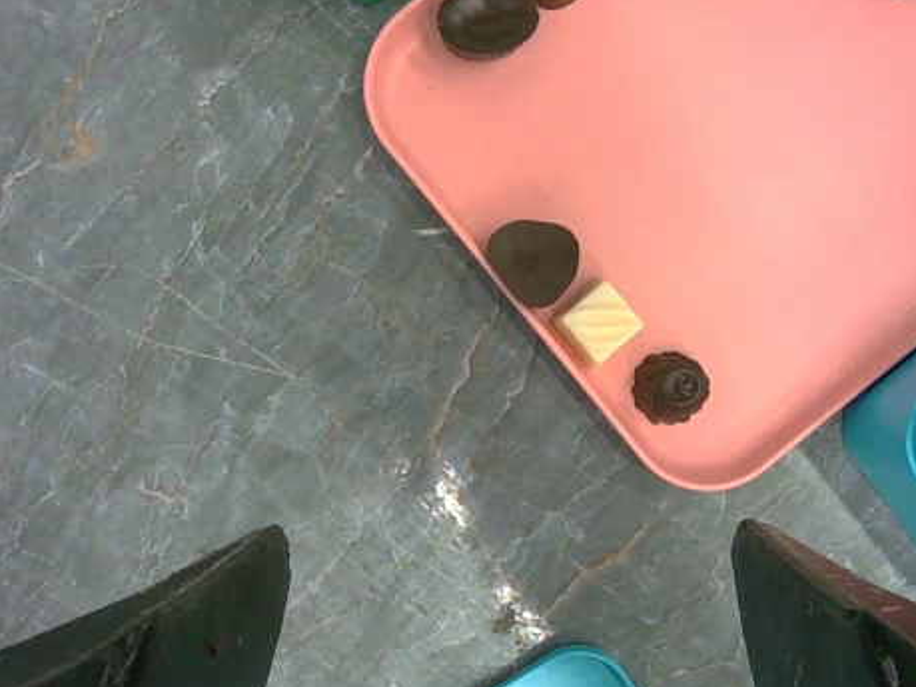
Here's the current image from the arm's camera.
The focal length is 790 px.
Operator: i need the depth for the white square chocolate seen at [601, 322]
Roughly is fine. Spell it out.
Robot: twenty-nine centimetres
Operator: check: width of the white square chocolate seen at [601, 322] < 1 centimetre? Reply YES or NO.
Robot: NO
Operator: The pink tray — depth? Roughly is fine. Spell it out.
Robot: thirty centimetres
